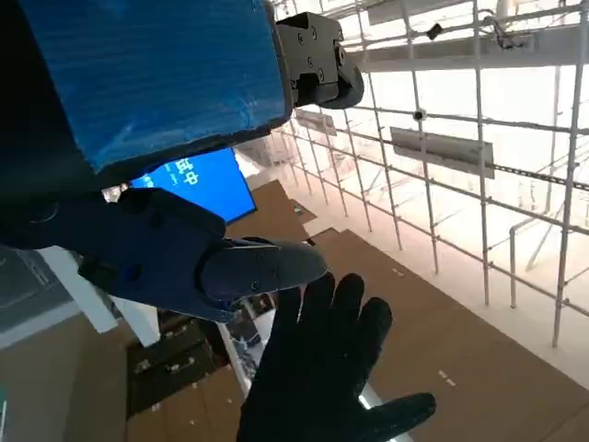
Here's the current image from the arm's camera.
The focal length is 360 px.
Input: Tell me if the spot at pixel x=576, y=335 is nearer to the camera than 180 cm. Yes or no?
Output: No.
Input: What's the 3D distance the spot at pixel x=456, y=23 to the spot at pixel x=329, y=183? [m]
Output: 2.481 m.
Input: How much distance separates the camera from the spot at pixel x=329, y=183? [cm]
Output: 465.4 cm.
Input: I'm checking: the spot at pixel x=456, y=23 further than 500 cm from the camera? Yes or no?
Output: No.
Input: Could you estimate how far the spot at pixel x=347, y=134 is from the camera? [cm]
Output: 419.4 cm.
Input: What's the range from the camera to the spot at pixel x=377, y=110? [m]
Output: 3.465 m.
